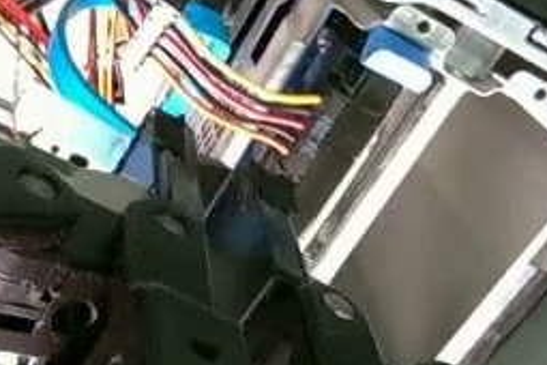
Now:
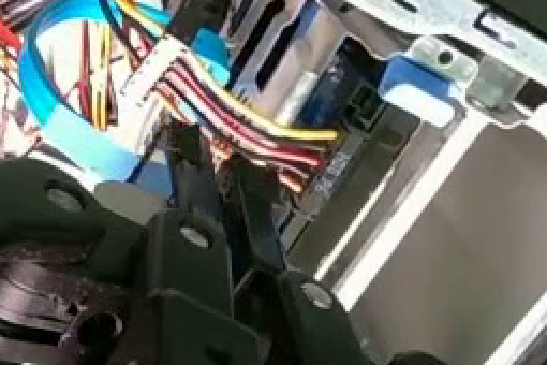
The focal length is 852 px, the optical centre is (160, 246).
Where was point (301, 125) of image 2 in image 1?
[289, 90]
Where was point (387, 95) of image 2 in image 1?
[368, 62]
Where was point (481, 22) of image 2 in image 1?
out of view
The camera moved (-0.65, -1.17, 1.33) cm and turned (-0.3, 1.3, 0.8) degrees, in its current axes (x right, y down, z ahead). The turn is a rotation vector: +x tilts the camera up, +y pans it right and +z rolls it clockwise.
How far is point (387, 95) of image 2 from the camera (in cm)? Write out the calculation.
In image 1: (368, 62)
Lens distortion: small
Without the rotation = (368, 62) rotated by (0.3, -1.3, -0.8) degrees = (345, 56)
Parallax in x = 345 - 387 = -42 px
Pixels from centre = 345 - 160 = 185 px
Depth = (focal length * move right - pixels from centre * move ahead) / parallax = (852 * (-0.65) - 185 * 1.33) / (-42) = (-553.8 - 246.05) / (-42) = -799.85 / (-42) = 19.0 cm
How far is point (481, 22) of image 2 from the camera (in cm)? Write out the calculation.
In image 1: out of view, so can't triangulate
Depth by eye ≈ 17.5 cm
